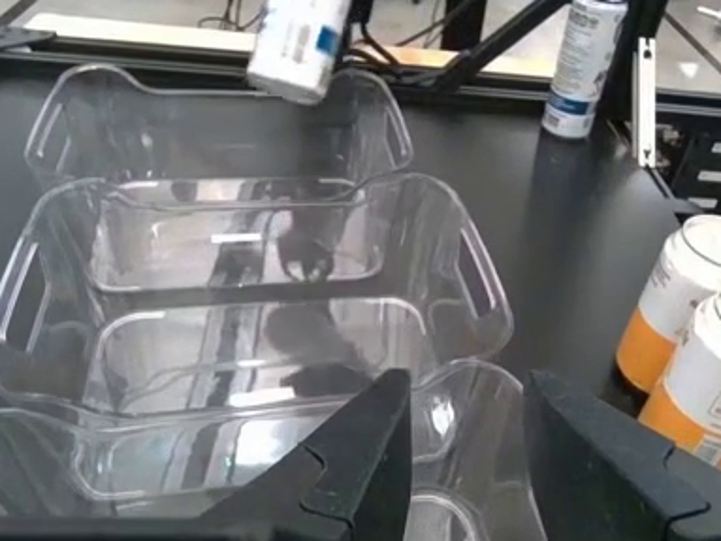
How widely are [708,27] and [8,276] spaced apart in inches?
173.81

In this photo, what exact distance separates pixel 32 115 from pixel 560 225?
542 millimetres

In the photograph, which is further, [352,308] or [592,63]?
[592,63]

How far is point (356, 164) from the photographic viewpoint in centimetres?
60.7

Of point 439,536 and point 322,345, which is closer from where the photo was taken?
point 439,536

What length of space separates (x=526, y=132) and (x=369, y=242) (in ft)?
1.010

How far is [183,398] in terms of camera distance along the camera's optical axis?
402 mm

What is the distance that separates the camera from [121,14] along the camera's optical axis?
3.263m

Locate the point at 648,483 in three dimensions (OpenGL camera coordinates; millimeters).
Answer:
(31, -23, -61)

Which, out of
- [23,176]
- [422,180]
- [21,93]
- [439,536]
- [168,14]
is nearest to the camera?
[439,536]

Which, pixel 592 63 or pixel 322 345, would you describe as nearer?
pixel 322 345

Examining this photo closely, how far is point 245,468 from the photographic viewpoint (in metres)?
0.363

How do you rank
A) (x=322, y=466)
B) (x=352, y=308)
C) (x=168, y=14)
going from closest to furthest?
(x=322, y=466) → (x=352, y=308) → (x=168, y=14)

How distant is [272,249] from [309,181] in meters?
0.110

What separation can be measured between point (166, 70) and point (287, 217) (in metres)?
0.312

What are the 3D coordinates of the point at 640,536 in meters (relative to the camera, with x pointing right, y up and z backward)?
(0.029, -0.027, -0.059)

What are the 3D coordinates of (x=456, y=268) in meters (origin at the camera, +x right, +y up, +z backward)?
(0.063, 0.001, -0.391)

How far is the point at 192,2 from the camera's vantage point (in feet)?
11.337

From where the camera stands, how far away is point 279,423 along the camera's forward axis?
390mm

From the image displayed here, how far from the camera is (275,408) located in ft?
1.275

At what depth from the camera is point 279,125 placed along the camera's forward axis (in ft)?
2.042

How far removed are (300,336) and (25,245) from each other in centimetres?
18.0

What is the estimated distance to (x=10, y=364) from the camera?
30.2 centimetres
